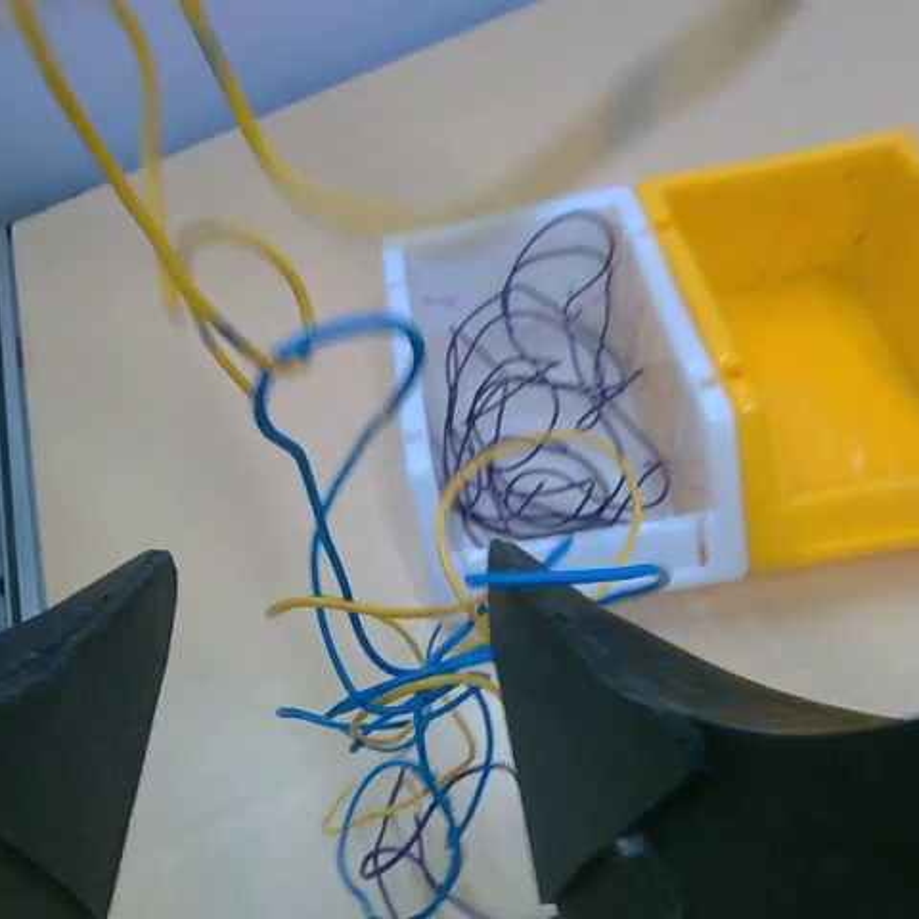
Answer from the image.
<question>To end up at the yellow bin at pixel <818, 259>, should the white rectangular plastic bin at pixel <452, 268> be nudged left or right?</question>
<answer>right</answer>
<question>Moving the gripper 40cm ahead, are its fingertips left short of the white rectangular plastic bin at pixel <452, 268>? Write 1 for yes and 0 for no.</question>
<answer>0</answer>
